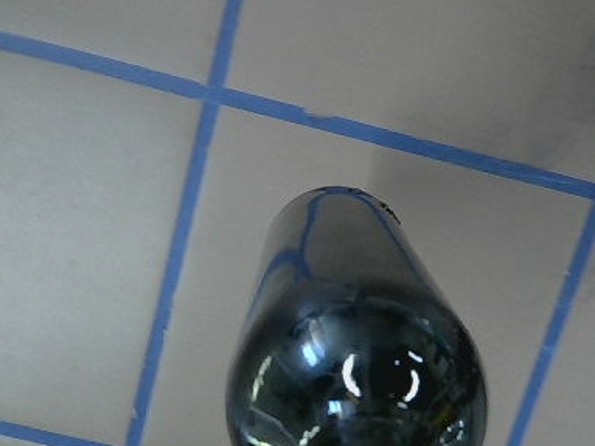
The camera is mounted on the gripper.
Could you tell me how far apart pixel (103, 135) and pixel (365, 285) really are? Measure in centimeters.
29.1 cm
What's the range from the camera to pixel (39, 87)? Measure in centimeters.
43.3 cm
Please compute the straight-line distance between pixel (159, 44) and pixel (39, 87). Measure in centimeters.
7.5 cm
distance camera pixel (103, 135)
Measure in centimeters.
43.6 cm
